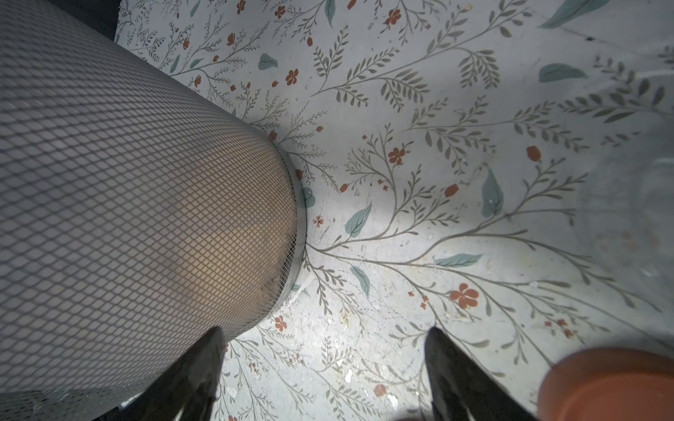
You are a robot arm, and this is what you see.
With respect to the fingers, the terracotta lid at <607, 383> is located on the right.
